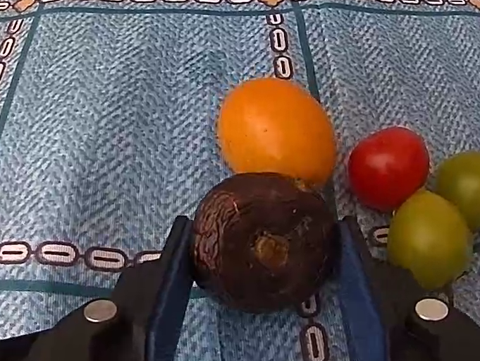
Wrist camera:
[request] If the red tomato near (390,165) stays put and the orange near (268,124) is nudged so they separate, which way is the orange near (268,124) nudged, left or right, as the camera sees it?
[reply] left
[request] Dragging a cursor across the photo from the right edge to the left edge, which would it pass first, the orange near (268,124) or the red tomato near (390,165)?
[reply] the red tomato
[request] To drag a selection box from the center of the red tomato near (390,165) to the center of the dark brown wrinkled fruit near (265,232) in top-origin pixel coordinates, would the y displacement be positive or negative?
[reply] positive
